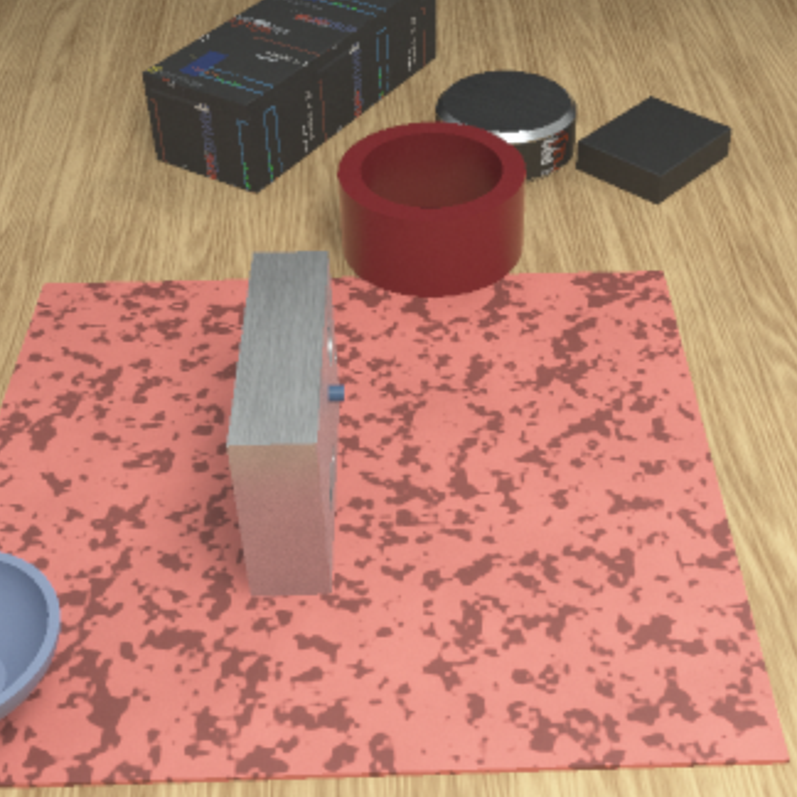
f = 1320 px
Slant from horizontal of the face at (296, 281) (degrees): 0
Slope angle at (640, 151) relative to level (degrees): 1
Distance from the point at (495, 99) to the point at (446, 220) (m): 0.158
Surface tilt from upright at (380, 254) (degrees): 0
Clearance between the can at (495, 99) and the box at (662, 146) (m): 0.005
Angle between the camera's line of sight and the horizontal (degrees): 41
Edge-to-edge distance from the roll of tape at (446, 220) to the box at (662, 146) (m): 0.068
